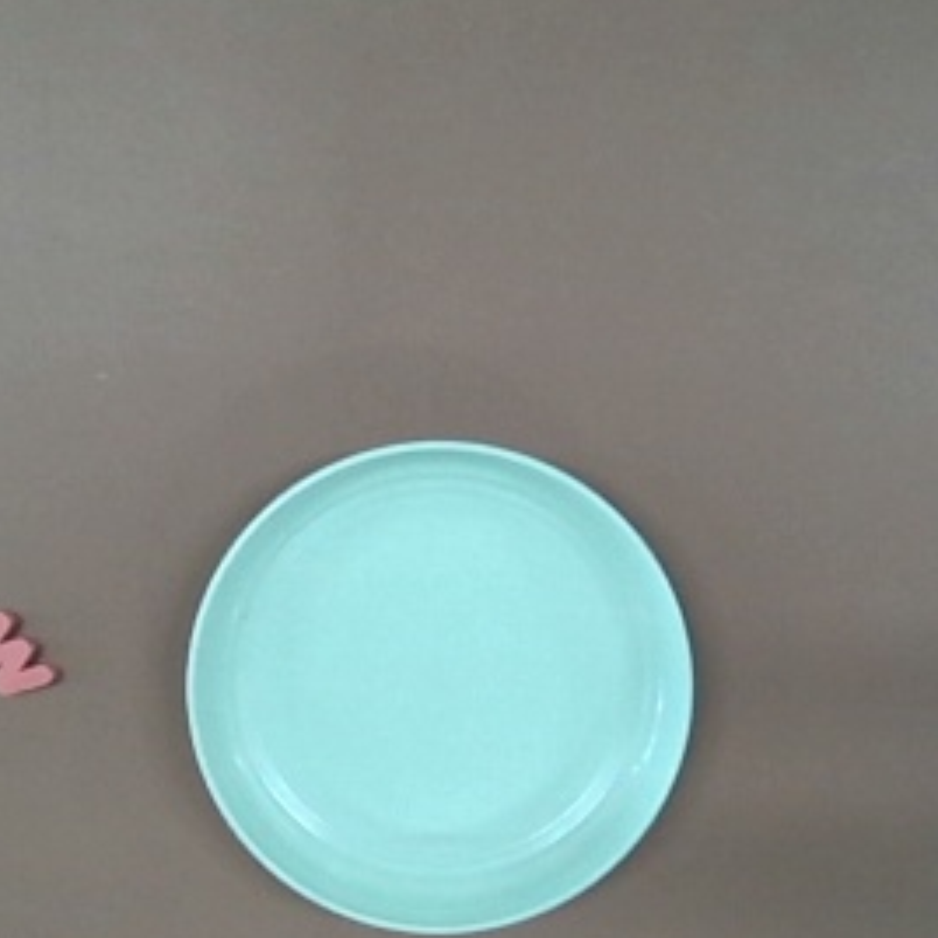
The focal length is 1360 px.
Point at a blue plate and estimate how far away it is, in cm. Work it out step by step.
Pixel: (439, 663)
Edge pixels: (187, 687), (691, 687)
Span in pixels = 691 − 187 = 504 px
Real span ≈ 19.8 cm
Distance from the camera = focal length × real span / span in pixels = 1360 × 19.8 / 504 = 53.4 cm
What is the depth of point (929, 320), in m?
0.53
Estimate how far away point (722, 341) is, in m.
0.53
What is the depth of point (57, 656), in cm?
56.2
